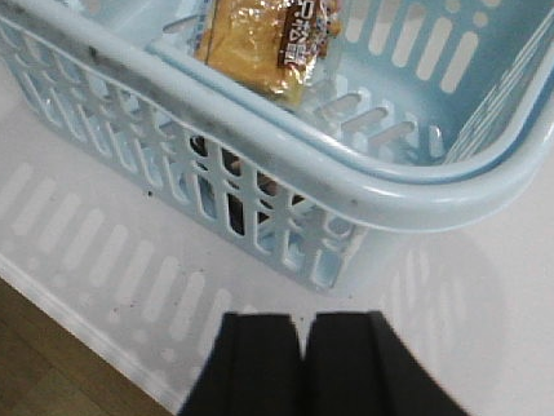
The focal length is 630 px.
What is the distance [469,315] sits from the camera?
0.39 meters

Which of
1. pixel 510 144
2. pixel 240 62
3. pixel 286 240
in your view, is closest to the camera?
pixel 510 144

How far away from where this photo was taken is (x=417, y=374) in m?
0.09

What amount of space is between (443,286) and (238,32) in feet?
0.68

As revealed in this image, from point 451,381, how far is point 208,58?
0.24 metres

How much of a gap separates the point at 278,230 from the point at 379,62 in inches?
7.09

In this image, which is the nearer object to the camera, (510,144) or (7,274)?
(510,144)

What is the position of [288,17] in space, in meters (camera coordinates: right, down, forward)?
(0.007, -0.120, 0.399)

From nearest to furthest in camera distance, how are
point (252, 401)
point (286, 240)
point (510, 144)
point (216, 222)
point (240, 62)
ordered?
point (252, 401)
point (510, 144)
point (286, 240)
point (216, 222)
point (240, 62)

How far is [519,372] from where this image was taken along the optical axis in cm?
37.3

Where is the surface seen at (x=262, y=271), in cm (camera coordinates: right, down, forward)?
(-0.9, 3.9, 39.0)

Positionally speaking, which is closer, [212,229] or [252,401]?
[252,401]

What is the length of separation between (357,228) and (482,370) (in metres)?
0.16

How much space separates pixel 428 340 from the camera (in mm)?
378

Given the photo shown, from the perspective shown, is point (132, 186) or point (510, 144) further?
point (132, 186)

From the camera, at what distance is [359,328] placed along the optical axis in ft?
0.35

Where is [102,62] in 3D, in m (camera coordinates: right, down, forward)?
(-0.063, -0.053, 0.231)

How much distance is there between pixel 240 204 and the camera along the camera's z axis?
35.2 centimetres

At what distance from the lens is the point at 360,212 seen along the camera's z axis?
213 millimetres

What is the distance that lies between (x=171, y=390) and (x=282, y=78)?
0.20m

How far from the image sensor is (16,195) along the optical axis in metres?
0.40

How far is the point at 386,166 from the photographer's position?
211 millimetres

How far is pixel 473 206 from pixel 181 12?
338mm
